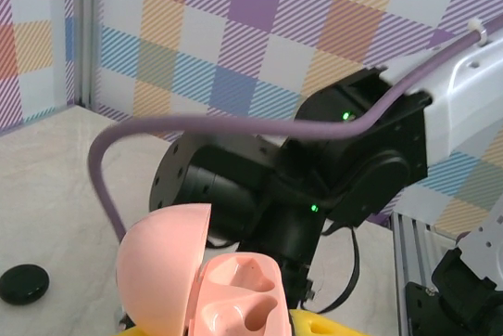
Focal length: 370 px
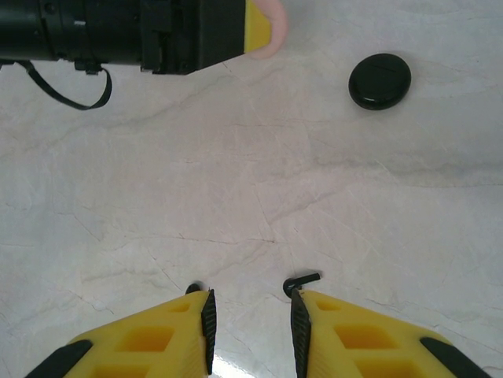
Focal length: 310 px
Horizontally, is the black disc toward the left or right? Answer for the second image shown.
Right

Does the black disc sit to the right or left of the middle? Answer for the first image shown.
Left

